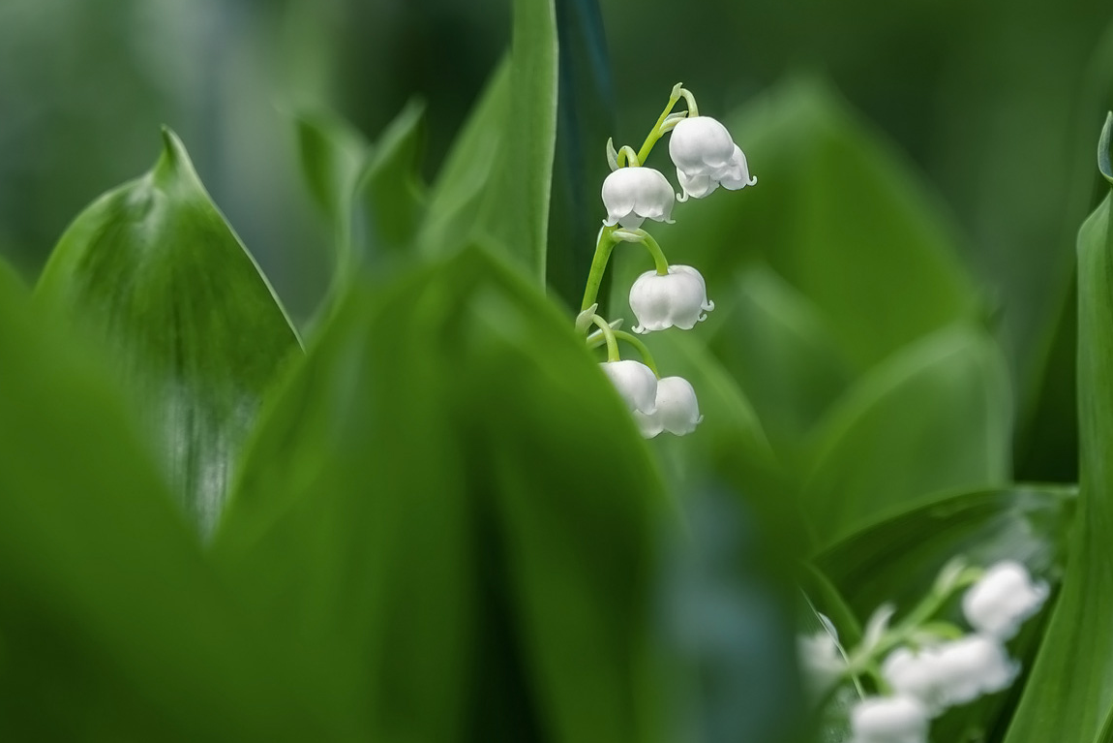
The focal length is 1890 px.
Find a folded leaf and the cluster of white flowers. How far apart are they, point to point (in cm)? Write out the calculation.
Folded leaf: pixel (173, 319), depth ≈ 18.4 cm
Cluster of white flowers: pixel (906, 717), depth ≈ 14.9 cm
Gap across the image ≈ 7.7 cm
Depth gap = 18.4 - 14.9 = 3.5 cm
Distance = √(gap across the image² + depth gap²) = √(7.7² + 3.5²) = 8.5 cm
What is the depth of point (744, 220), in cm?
32.2
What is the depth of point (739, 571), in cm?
11.6
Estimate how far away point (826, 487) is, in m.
0.255
